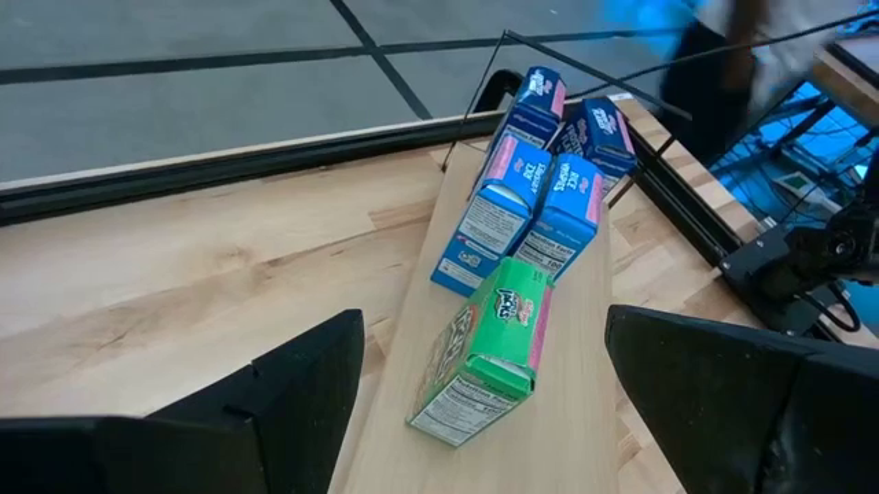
Exercise: find the lateral displacement from the fingertips to the flat-lying blue box at (594, 136). Use a full sentence.
=> The side offset from the fingertips to the flat-lying blue box at (594, 136) works out to 119 millimetres right.
Say which of the green box at (481, 375) and the small blue cardboard cereal box at (501, 205) is closer to the gripper's fingertips. Use a full sentence.
=> Of the small blue cardboard cereal box at (501, 205) and the green box at (481, 375), the fingertips are closer to the green box.
Depth of the flat-lying blue box at (594, 136) from the viewer? Use a full sentence.
=> Measured from the camera, the flat-lying blue box at (594, 136) is 384 millimetres away.
wrist view, how much up or down to line the jaws with the flat-lying blue box at (594, 136)? Use a full sentence.
=> The vertical component of the flat-lying blue box at (594, 136)'s offset from the gripper axis, in the wrist image, is 18 millimetres up.
